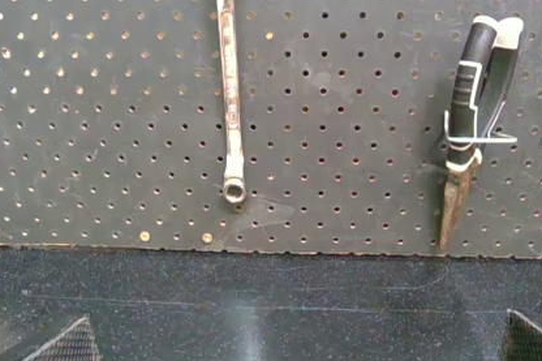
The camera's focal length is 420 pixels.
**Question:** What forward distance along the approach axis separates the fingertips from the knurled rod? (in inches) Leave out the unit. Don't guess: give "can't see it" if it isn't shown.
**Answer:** can't see it

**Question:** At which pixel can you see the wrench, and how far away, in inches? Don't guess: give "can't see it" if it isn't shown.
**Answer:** column 228, row 80, 11.9 inches

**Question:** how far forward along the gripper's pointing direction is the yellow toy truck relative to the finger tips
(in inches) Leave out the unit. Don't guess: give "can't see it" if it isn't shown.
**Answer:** can't see it

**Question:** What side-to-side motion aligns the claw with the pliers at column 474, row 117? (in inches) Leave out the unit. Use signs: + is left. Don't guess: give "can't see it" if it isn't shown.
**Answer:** -4.3

